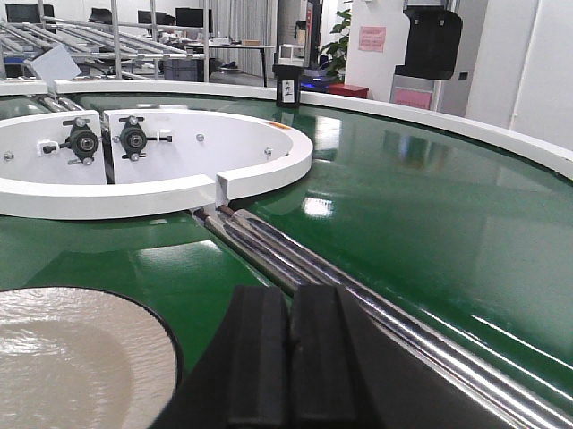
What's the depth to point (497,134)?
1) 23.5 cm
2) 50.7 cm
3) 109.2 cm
3
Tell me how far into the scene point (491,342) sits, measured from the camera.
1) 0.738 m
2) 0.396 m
2
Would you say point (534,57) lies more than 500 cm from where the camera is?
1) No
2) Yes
1
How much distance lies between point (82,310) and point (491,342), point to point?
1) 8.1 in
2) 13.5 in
2
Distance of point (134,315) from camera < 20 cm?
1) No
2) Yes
1
